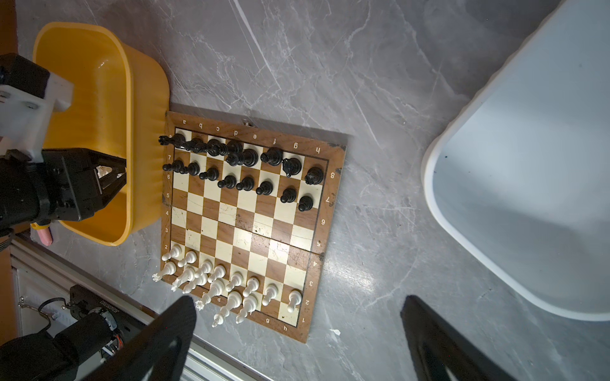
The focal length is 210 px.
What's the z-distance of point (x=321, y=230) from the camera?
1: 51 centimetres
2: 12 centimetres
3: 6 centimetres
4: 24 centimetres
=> 4
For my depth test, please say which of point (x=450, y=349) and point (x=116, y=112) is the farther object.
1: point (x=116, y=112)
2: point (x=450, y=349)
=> 1
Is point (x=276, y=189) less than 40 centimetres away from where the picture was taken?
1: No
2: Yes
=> 2
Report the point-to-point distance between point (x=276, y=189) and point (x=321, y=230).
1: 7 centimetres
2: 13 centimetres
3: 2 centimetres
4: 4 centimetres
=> 1
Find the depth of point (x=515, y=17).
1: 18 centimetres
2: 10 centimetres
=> 1
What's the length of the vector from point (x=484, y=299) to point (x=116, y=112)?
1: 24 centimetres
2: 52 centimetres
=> 2
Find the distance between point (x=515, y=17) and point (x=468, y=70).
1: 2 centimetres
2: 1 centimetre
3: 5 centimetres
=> 3
